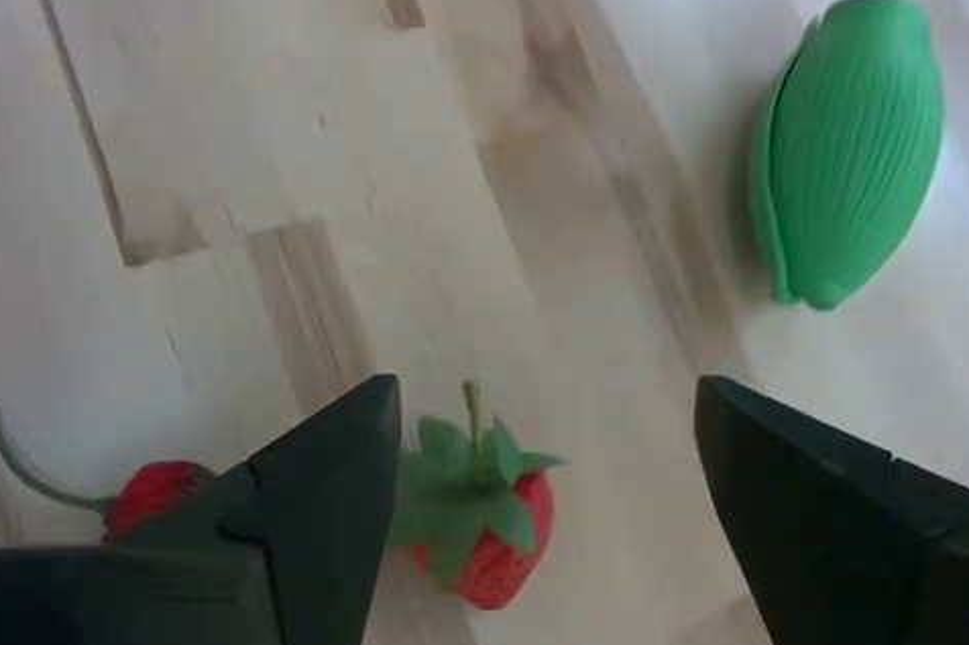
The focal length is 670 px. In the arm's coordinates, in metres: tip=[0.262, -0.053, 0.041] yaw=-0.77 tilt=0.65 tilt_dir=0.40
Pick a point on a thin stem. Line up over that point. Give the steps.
Thin stem: pixel (31, 477)
Where the gripper would land: (475, 420)
Error right in the picture ≈ -0.093 m
Error up in the picture ≈ -0.013 m
Picture right, in the arm's axes = (cos(yaw), sin(yaw)) = (cos(-0.77), sin(-0.77)) = (0.718, -0.696)
Picture up, in the arm's axes = (-sin(yaw), cos(yaw)) = (0.696, 0.718)
Move = error right * picture right + error up * picture up = -0.093 * (0.718, -0.696) + (-0.013) * (0.696, 0.718) = (-0.076, 0.055) m
Target = tip + move = (0.262, -0.053) + (-0.076, 0.055) = (0.186, 0.002) m
Distance to move = sqrt((-0.076)^2 + 0.055^2) = 0.094 m
Already lined up (within 0.02 m)? 0.094 >= 0.02, so no
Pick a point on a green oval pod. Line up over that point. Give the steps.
Green oval pod: pixel (849, 147)
Where the gripper would land: (475, 420)
Error right in the picture ≈ 0.095 m
Error up in the picture ≈ 0.071 m
Picture right, in the arm's axes = (cos(yaw), sin(yaw)) = (cos(-0.77), sin(-0.77)) = (0.718, -0.696)
Picture up, in the arm's axes = (-sin(yaw), cos(yaw)) = (0.696, 0.718)
Move = error right * picture right + error up * picture up = 0.095 * (0.718, -0.696) + 0.071 * (0.696, 0.718) = (0.118, -0.015) m
Target = tip + move = (0.262, -0.053) + (0.118, -0.015) = (0.380, -0.068) m
Distance to move = sqrt(0.118^2 + (-0.015)^2) = 0.119 m
Already lined up (within 0.02 m)? 0.119 >= 0.02, so no
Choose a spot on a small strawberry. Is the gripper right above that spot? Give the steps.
Small strawberry: pixel (481, 530)
Where the gripper would land: (475, 420)
Error right in the picture ≈ -0.008 m
Error up in the picture ≈ -0.022 m
Picture right, in the arm's axes = (cos(yaw), sin(yaw)) = (cos(-0.77), sin(-0.77)) = (0.718, -0.696)
Picture up, in the arm's axes = (-sin(yaw), cos(yaw)) = (0.696, 0.718)
Move = error right * picture right + error up * picture up = -0.008 * (0.718, -0.696) + (-0.022) * (0.696, 0.718) = (-0.021, -0.010) m
Target = tip + move = (0.262, -0.053) + (-0.021, -0.010) = (0.241, -0.063) m
Distance to move = sqrt((-0.021)^2 + (-0.010)^2) = 0.023 m
Lined up (within 0.02 m)? 0.023 >= 0.02, so no
